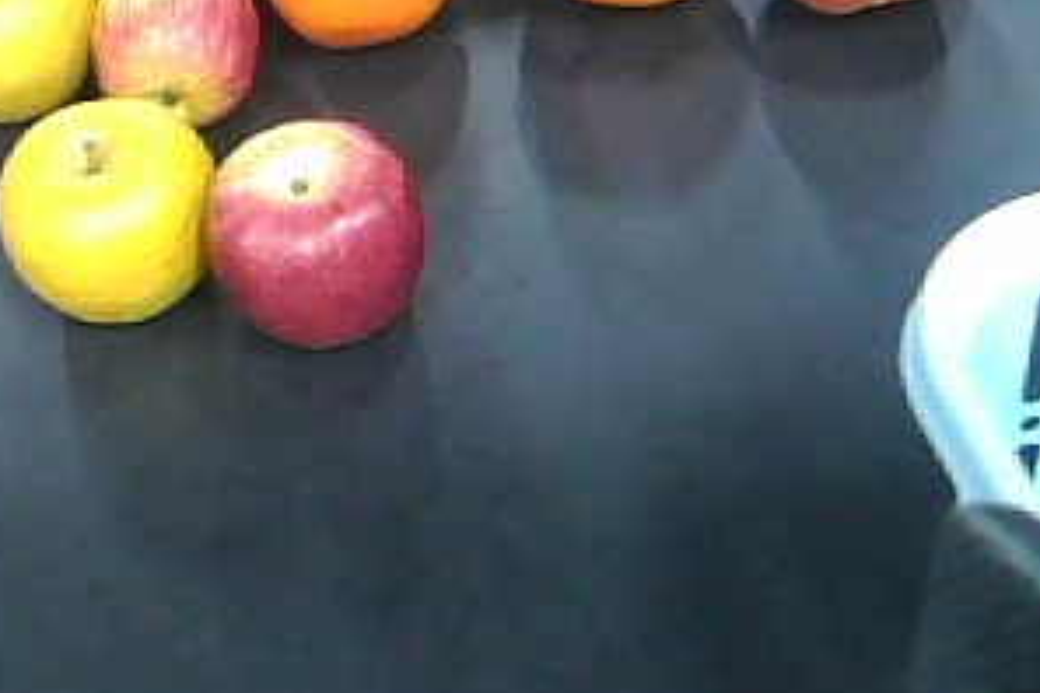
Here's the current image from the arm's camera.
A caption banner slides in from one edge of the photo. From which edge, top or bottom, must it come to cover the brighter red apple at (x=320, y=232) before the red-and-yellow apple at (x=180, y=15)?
Bottom.
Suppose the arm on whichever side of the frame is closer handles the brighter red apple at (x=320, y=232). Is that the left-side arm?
Yes.
